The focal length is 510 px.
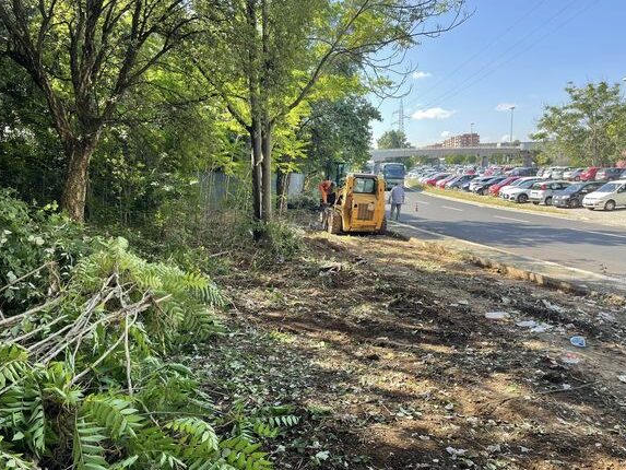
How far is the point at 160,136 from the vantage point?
952cm

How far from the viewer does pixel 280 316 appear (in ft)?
21.2

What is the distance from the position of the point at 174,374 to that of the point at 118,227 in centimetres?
557

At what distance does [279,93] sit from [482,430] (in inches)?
264

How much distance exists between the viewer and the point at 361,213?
16.2 meters

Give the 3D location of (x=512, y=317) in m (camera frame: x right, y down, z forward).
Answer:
(2.73, 1.13, 6.96)

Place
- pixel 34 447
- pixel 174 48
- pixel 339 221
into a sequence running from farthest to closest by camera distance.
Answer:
1. pixel 339 221
2. pixel 174 48
3. pixel 34 447

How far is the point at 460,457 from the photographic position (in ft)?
10.9

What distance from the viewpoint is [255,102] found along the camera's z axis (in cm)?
917

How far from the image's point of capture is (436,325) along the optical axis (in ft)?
20.9

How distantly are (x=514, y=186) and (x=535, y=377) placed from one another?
36.3 metres

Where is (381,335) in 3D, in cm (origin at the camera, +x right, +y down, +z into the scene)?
(80, 116, 591)

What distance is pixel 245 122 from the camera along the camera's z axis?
1177cm

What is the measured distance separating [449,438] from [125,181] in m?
7.61

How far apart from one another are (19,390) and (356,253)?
1048 centimetres

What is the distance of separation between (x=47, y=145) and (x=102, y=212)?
1.41 metres

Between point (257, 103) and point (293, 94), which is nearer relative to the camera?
point (257, 103)

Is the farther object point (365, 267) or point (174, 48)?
point (365, 267)

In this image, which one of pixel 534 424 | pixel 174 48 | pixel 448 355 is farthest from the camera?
pixel 174 48

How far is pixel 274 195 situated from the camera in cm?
1759

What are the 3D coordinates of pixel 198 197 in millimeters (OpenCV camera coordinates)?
(-2408, -791, 10750)

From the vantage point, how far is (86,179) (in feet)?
26.8
